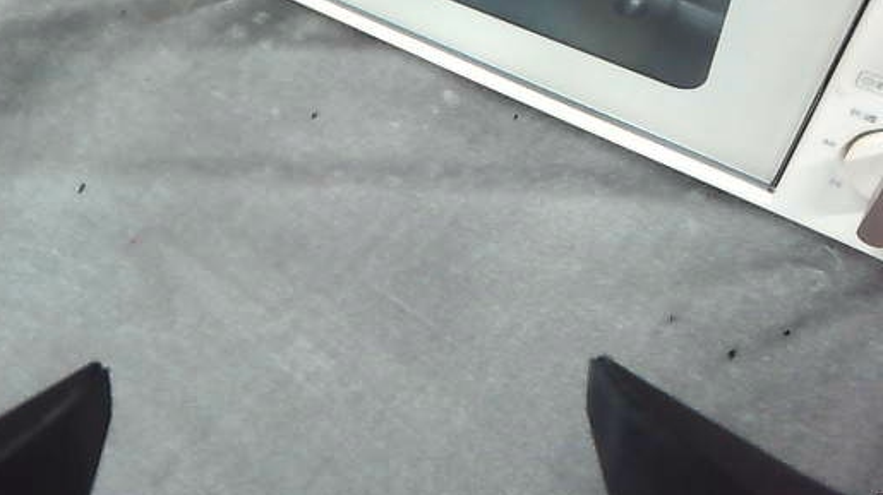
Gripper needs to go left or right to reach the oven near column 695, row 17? Right
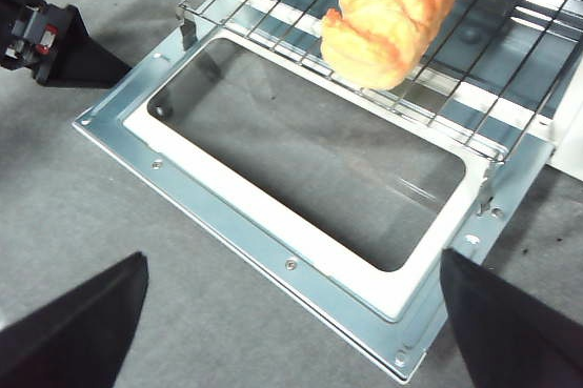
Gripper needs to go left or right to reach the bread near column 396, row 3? Right
